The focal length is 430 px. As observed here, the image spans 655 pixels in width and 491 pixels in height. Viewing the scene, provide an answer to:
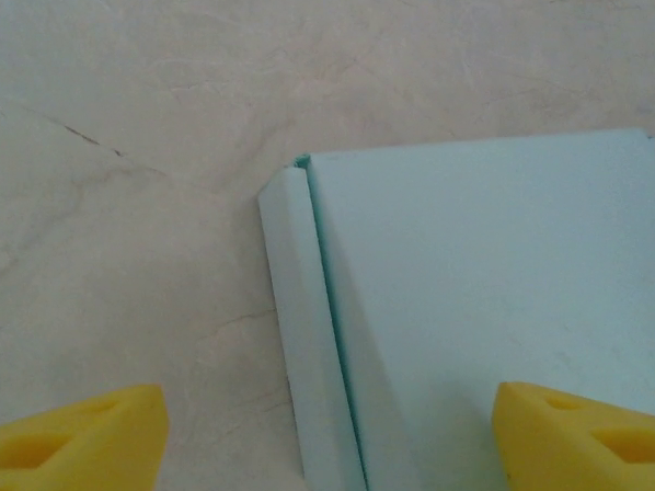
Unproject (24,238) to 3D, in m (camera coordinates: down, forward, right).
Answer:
(-0.002, 0.124, -0.088)

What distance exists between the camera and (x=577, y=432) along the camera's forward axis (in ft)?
0.221

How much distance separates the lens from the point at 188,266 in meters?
0.140

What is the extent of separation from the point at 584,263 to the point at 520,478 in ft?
0.239

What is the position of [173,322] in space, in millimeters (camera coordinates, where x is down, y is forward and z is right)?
(25, 136, -49)

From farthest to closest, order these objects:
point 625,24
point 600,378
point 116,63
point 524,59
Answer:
point 625,24 > point 524,59 > point 116,63 > point 600,378

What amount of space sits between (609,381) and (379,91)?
0.419 ft

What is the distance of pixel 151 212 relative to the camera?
13.7 cm

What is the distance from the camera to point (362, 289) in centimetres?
10.4

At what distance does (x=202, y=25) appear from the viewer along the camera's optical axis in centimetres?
15.0

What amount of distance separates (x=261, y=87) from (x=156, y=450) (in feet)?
0.396

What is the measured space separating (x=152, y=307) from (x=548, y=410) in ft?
0.365

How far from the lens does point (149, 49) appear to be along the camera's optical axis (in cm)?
14.2

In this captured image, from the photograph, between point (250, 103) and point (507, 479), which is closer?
point (507, 479)

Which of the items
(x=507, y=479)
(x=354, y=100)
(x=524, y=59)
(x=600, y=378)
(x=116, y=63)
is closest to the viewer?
(x=507, y=479)

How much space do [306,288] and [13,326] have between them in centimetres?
8.5

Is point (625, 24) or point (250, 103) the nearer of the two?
point (250, 103)

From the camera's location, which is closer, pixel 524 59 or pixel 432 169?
pixel 432 169

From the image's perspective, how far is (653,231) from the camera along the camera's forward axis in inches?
5.67

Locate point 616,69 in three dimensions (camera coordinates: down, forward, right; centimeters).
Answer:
(-9.6, 23.2, 15.7)

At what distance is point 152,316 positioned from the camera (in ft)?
0.441

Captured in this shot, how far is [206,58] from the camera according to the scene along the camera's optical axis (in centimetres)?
14.9

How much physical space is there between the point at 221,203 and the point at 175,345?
49 millimetres
